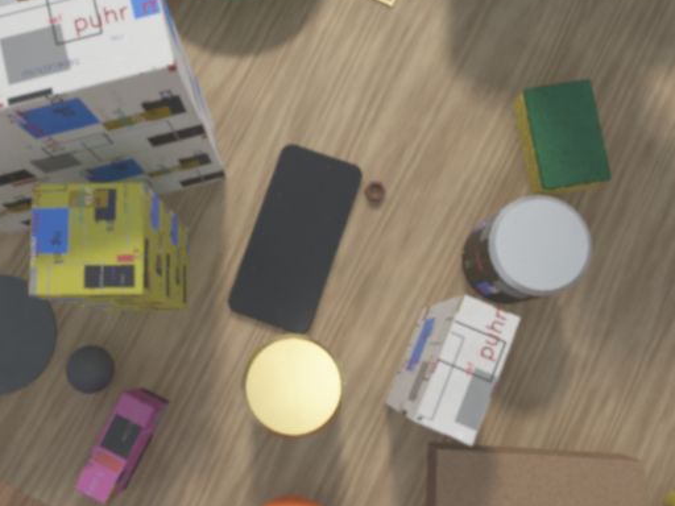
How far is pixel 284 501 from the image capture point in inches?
24.27

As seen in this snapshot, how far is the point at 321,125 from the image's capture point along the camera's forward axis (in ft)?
2.287

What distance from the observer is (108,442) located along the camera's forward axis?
584 millimetres

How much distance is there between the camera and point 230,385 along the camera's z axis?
0.666 m

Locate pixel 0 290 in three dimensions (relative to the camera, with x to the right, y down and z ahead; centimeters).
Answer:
(-29.0, 3.3, 66.4)

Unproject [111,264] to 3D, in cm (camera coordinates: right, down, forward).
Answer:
(-13.9, 0.7, 47.9)

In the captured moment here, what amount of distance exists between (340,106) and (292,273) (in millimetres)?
156

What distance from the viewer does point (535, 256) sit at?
579 mm

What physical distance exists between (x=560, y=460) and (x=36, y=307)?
44.5 cm

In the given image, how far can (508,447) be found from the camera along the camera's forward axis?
66.5 centimetres

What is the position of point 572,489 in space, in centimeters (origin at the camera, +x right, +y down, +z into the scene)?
(17.9, 18.0, 62.0)

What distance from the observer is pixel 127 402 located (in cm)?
58.8

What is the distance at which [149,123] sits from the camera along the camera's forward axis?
1.607 feet

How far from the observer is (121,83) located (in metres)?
0.415
